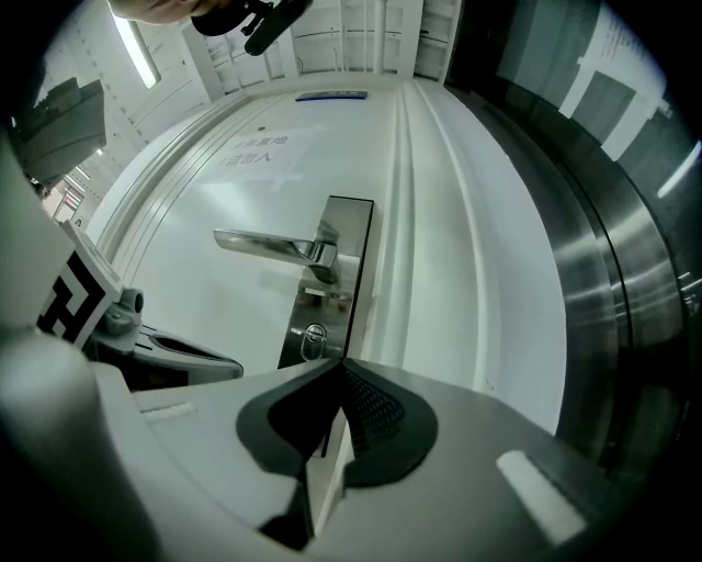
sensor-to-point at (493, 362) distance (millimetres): 102
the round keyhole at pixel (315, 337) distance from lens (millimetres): 156
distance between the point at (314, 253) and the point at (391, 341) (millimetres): 99
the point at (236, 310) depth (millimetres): 183
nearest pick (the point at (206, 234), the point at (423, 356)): point at (423, 356)
